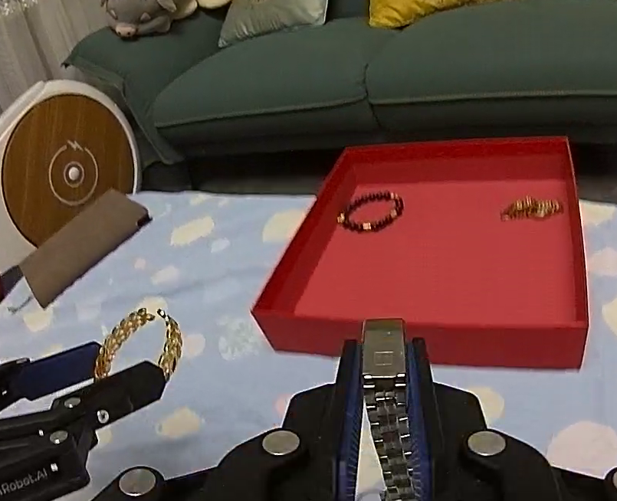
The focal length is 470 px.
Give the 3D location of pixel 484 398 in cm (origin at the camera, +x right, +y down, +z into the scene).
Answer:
(11.3, 10.0, 28.5)

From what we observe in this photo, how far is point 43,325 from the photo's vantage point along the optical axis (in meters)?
0.53

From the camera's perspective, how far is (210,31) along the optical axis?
1467 mm

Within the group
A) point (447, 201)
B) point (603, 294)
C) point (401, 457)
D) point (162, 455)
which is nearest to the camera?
point (401, 457)

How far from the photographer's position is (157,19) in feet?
4.19

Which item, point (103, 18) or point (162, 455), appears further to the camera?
point (103, 18)

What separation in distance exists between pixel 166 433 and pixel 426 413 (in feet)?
1.05

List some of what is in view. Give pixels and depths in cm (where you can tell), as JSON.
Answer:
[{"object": "silver watch", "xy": [392, 422], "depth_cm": 10.7}, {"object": "tray", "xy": [306, 284], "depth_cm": 42.8}, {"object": "dark bead bracelet", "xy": [372, 211]}]

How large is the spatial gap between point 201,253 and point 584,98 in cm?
71.8

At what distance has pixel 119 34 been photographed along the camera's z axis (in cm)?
127.0

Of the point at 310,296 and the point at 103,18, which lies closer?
the point at 310,296

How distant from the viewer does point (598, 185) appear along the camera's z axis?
95.4 cm

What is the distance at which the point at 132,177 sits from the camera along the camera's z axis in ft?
4.51

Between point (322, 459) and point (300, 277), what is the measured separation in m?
0.34

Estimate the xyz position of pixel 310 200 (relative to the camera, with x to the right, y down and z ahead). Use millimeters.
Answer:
(2, -58, 547)

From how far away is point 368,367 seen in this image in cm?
10.5

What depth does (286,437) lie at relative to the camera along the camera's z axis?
80mm

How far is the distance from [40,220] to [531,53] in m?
1.24
